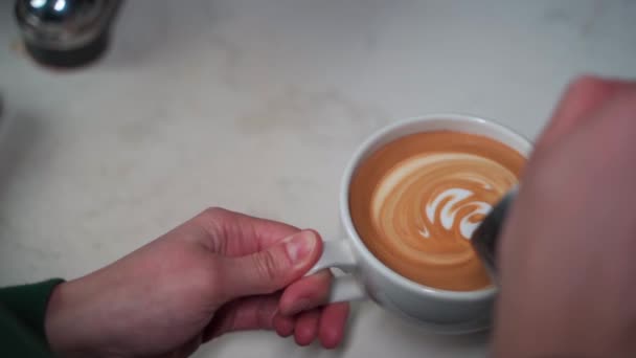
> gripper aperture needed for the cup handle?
1.1 inches
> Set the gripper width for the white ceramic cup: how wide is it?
4.3 inches
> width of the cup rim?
4.0 inches
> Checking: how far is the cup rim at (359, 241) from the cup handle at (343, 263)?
0.7 inches
